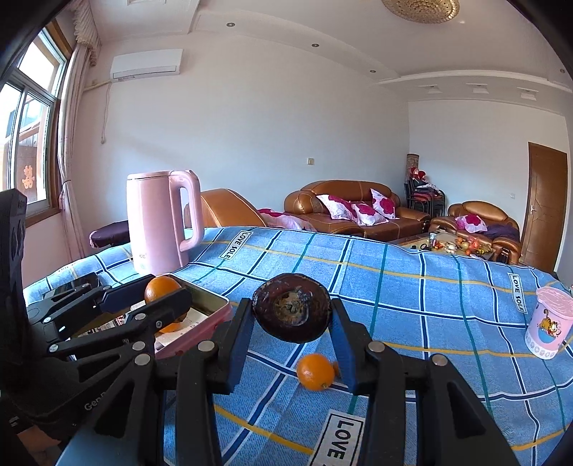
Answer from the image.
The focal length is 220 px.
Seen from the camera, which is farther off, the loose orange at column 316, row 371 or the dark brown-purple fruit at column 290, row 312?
The loose orange.
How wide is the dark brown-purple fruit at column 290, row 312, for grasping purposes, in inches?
Approx. 1.6 in.
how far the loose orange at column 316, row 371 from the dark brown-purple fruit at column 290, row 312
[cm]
Approx. 11.1 cm.
